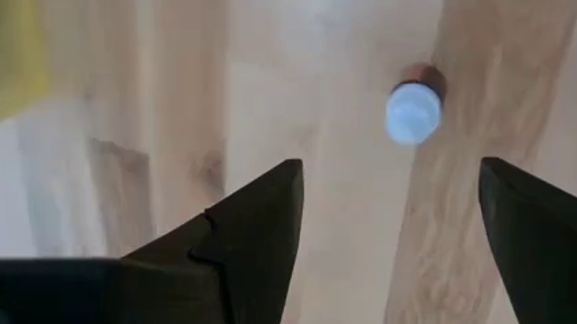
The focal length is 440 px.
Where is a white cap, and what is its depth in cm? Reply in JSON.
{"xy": [412, 114], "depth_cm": 13.5}
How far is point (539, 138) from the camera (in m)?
0.167
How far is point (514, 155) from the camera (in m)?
0.172
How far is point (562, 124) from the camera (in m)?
0.164
